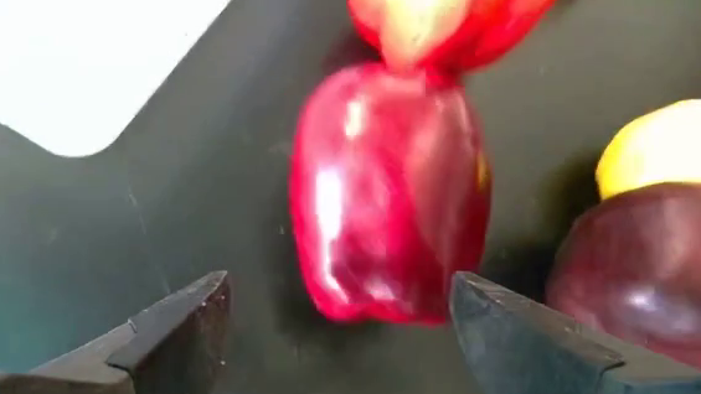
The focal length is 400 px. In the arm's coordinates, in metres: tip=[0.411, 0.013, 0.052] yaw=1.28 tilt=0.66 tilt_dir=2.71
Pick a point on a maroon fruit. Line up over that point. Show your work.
Maroon fruit: pixel (391, 195)
Spot straight below the gripper: (333, 301)
Gap right in the picture ≈ 0.016 m
Gap up in the picture ≈ 0.031 m
Picture right, in the arm's axes = (cos(yaw), sin(yaw)) = (cos(1.28), sin(1.28)) = (0.287, 0.958)
Picture up, in the arm's axes = (-sin(yaw), cos(yaw)) = (-0.958, 0.287)
Move = gap right × picture right + gap up × picture up = 0.016 × (0.287, 0.958) + 0.031 × (-0.958, 0.287) = (-0.025, 0.024) m
Goal = tip + move = (0.411, 0.013) + (-0.025, 0.024) = (0.386, 0.037) m
Distance to move = √((-0.025)² + 0.024²) = 0.035 m
Already lined up (within 0.02 m)? 0.035 ≥ 0.02, so no
